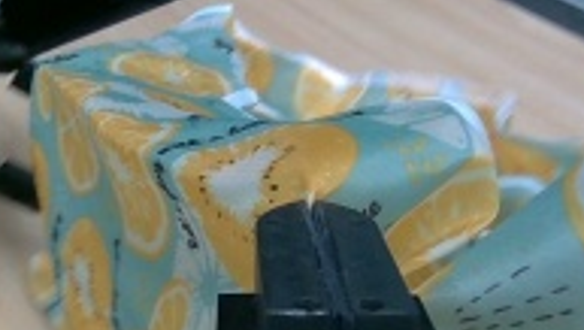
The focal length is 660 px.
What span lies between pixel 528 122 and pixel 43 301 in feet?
1.101

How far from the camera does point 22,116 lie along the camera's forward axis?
1.579 ft

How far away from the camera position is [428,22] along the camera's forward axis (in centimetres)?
56.2

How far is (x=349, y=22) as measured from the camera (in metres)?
0.564

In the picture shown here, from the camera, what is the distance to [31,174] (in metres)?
0.354

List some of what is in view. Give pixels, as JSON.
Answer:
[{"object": "bag", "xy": [219, 171]}]

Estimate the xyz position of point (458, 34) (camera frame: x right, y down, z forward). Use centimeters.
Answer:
(13.3, -10.4, 54.9)

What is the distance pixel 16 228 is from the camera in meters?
0.397

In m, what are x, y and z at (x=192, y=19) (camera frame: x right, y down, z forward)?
(-0.085, -0.122, 0.564)

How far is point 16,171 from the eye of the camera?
0.349 metres

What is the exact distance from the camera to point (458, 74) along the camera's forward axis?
0.507 metres

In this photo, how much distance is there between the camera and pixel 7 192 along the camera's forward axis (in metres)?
0.348
